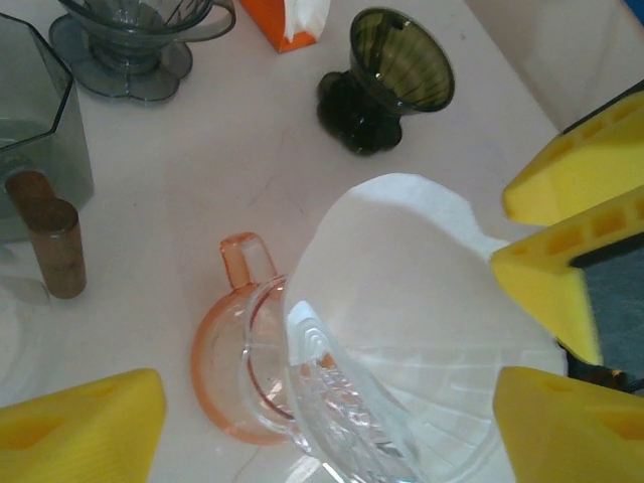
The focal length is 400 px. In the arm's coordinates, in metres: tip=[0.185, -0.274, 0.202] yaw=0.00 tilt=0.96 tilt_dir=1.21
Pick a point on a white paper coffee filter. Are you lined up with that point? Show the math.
White paper coffee filter: at (403, 272)
Going straight down, the gripper lands at: (195, 409)
Offset right in the picture: about 0.050 m
Offset up in the picture: about 0.048 m
Picture right, in the arm's axes = (cos(yaw), sin(yaw)) = (cos(0.00), sin(0.00)) = (1.000, 0.000)
Picture up, in the arm's axes = (-sin(yaw), cos(yaw)) = (0.000, 1.000)
Move = offset right * picture right + offset up * picture up = 0.050 * (1.000, 0.000) + 0.048 * (0.000, 1.000) = (0.050, 0.048) m
Goal = tip + move = (0.185, -0.274) + (0.050, 0.048) = (0.235, -0.226) m
Distance to move = sqrt(0.050^2 + 0.048^2) = 0.069 m
Lined up (within 0.02 m)? 0.069 >= 0.02, so no
